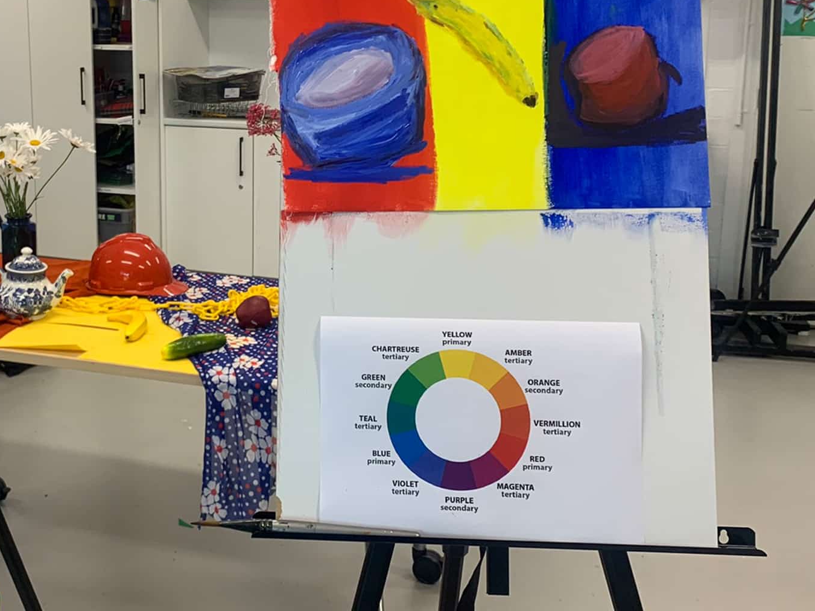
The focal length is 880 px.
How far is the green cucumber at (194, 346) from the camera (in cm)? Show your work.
Edge pixels: (161, 352), (226, 340)
Physical size ≈ 12.6 cm
Size in pixels = √((226 - 161)² + (352 - 340)²) = 66 px
Depth = focal length · physical size / size in pixels = 880 · 12.6 / 66 = 168.0 cm
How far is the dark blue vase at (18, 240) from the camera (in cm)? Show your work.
Edge pixels: (6, 217), (6, 264)
Physical size ≈ 11.0 cm
Size in pixels = 264 - 217 = 47 px
Depth = focal length · physical size / size in pixels = 880 · 11.0 / 47 = 206.0 cm
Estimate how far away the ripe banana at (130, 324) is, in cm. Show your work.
Edge pixels: (107, 320), (147, 320)
Physical size ≈ 8.3 cm
Size in pixels = 147 - 107 = 40 px
Depth = focal length · physical size / size in pixels = 880 · 8.3 / 40 = 182.6 cm
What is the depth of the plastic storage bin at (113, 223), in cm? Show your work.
Edge pixels: (97, 225), (134, 225)
Physical size ≈ 17.4 cm
Size in pixels = 134 - 97 = 37 px
Depth = focal length · physical size / size in pixels = 880 · 17.4 / 37 = 413.8 cm
